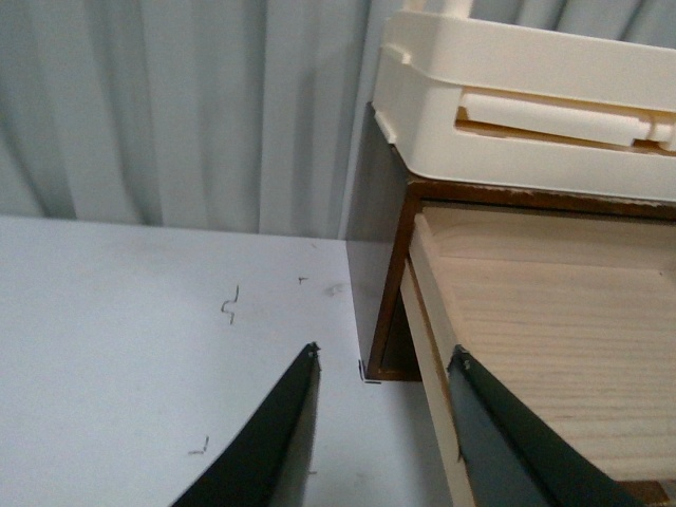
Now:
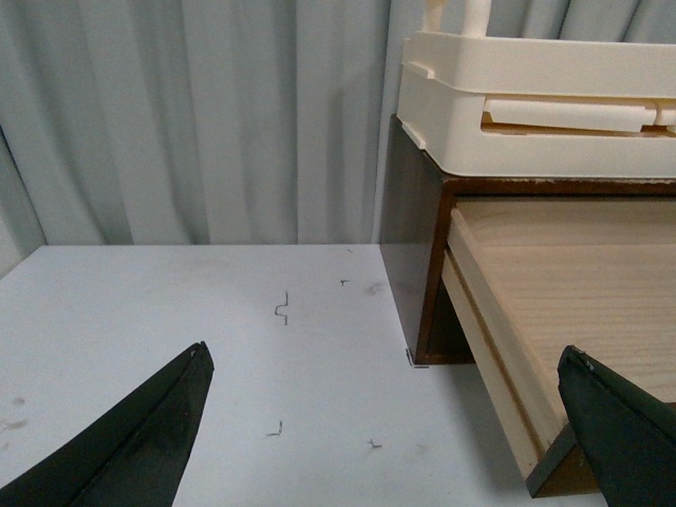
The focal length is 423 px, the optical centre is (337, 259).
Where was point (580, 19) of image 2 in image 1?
[576, 19]
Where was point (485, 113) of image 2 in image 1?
[461, 109]
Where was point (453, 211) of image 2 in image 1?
[417, 217]
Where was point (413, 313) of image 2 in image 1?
[370, 321]
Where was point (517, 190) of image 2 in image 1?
[490, 200]
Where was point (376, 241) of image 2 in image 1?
[343, 237]
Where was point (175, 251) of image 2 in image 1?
[122, 232]
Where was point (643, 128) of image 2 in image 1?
[635, 142]
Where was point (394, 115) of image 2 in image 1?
[369, 103]
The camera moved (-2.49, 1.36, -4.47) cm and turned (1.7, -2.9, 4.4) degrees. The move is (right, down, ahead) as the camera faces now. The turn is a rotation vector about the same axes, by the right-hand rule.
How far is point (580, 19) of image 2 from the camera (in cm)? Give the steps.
Same point in image 1: (576, 19)
Lens distortion: small
Corrected for the turn = (576, 19) rotated by (-1.7, 2.9, -4.4) degrees = (581, 10)
Disparity in y = 10 − 19 = -9 px, too small to triangulate
Depth ≈ 53.7 cm
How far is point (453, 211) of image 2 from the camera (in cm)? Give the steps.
Same point in image 1: (417, 217)
Lens distortion: small
Corrected for the turn = (417, 217) rotated by (-1.7, 2.9, -4.4) degrees = (436, 222)
Disparity in x = 436 − 453 = -17 px
Pixels from centre = 436 − 337 = 99 px
Depth = (focal length × move right − pixels from centre × move ahead) / disparity = (423 × (-2.49) − 99 × (-4.47)) / (-17) = (-1053.27 − (-442.53)) / (-17) = -610.74 / (-17) = 35.9 cm
